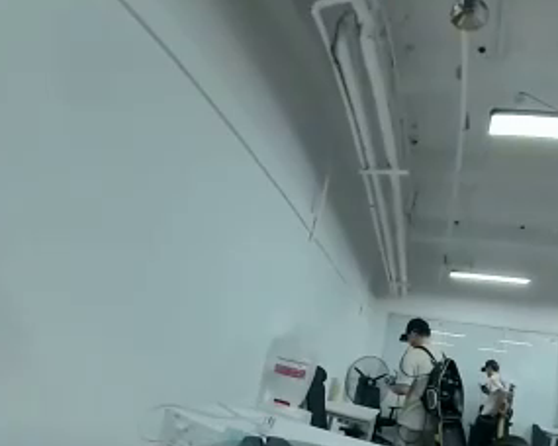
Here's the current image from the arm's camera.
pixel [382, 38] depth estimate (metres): 1.79
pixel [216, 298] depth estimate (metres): 1.32
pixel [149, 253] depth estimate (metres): 1.00
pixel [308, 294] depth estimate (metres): 2.36
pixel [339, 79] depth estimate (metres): 1.78
